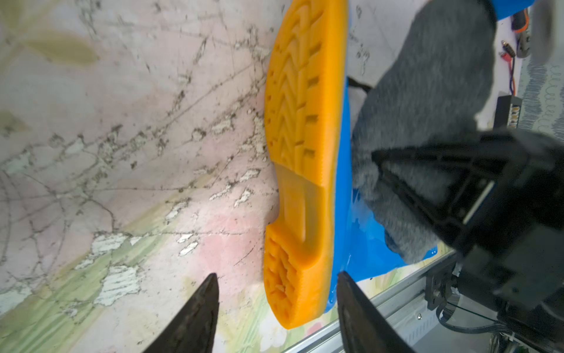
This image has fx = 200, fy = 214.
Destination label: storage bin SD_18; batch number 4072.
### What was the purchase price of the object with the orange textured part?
The photo cannot show its price.

### How far away from the viewer does the spot at (114, 72) sit?
12.3cm

### i need the depth for the spot at (122, 153)
13.0cm

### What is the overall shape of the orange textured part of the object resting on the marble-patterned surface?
It is long and narrow with a rounded end.

### Camera-to-spot at (49, 298) range?
12.3cm

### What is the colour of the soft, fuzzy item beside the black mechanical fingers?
The soft, fuzzy item is grey.

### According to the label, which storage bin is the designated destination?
The designated destination is storage bin SD_18.

